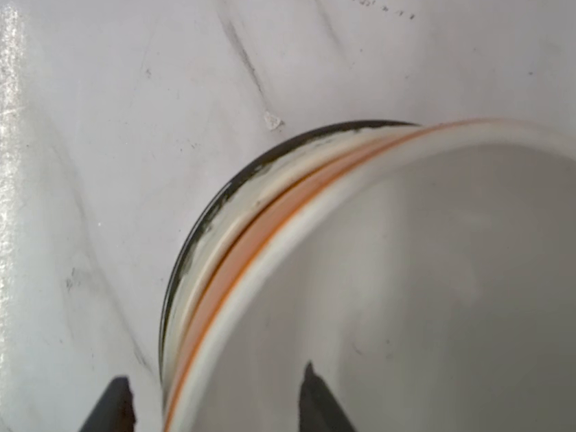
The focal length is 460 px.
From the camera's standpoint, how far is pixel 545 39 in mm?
199

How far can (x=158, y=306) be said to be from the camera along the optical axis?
0.185 meters

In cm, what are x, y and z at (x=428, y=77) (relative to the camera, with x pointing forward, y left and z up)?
(19.2, -5.5, 5.3)

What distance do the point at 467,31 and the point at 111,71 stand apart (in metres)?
0.143

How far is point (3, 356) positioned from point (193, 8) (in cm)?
14.8

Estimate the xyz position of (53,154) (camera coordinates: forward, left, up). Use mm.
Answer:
(166, 91, 22)

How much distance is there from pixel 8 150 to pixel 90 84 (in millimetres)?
40

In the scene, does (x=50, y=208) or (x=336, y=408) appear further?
(x=50, y=208)

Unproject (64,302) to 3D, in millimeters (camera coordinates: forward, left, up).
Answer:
(176, 89, -32)

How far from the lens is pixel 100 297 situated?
7.05 inches

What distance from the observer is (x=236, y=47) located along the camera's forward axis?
174 millimetres

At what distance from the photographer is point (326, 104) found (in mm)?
185

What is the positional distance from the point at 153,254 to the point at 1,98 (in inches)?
3.22

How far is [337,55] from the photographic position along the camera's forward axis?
0.182 meters

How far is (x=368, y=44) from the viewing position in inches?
7.26

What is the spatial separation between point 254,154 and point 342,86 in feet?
0.143

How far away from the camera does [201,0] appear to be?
16.8cm

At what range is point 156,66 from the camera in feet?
0.552
